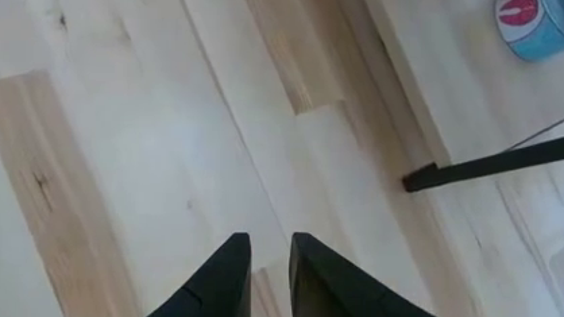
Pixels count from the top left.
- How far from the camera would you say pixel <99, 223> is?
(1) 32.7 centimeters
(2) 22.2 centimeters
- (2) 22.2 centimeters
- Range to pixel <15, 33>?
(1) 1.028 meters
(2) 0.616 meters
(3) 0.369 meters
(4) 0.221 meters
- (4) 0.221 meters
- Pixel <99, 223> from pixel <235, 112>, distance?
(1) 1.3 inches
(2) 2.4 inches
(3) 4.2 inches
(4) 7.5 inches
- (3) 4.2 inches
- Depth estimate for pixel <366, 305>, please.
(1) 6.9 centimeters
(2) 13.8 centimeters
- (1) 6.9 centimeters
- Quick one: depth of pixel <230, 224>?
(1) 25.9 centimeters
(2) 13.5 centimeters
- (1) 25.9 centimeters
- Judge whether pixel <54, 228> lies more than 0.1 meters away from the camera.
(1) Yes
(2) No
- (1) Yes
